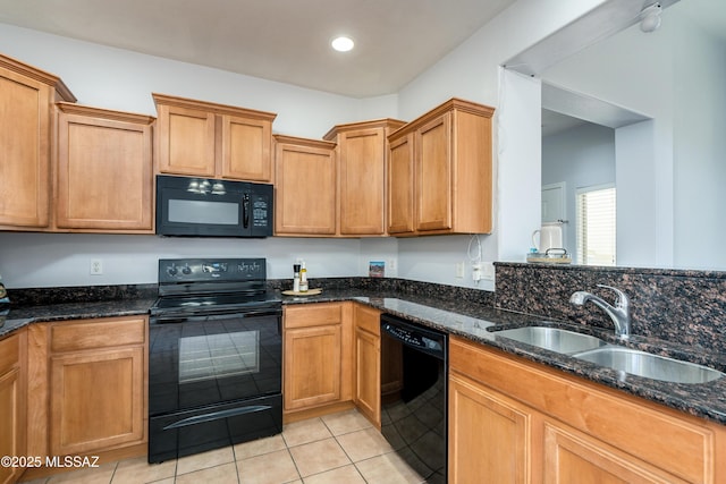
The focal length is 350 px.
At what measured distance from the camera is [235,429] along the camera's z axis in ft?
7.28

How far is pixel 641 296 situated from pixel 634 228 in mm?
1693

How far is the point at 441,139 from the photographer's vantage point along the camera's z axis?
2240mm

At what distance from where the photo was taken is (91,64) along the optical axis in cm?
250

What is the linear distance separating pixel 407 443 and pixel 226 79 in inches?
118

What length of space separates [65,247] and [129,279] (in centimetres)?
44

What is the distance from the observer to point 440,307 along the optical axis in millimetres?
2199

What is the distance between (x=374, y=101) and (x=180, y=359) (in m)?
2.71

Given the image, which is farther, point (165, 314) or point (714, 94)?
point (714, 94)

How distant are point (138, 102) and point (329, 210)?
1.63m

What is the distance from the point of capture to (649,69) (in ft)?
9.10

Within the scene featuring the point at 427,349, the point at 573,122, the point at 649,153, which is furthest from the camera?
the point at 573,122

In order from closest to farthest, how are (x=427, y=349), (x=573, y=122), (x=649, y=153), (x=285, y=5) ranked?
(x=427, y=349), (x=285, y=5), (x=649, y=153), (x=573, y=122)

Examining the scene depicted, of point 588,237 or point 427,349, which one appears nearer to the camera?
point 427,349

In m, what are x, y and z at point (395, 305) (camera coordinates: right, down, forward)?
(0.21, 0.41, 2.25)

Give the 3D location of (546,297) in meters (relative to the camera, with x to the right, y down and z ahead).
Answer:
(0.99, 0.30, 1.89)

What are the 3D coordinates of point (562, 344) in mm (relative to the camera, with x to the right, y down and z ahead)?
(979, 502, 1729)

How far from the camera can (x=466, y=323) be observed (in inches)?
69.1

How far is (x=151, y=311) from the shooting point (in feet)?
6.73

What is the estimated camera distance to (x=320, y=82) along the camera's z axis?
10.1ft

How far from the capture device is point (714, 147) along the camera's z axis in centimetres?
306

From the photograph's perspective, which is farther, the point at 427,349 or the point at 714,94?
the point at 714,94

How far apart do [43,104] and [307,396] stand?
7.95 feet
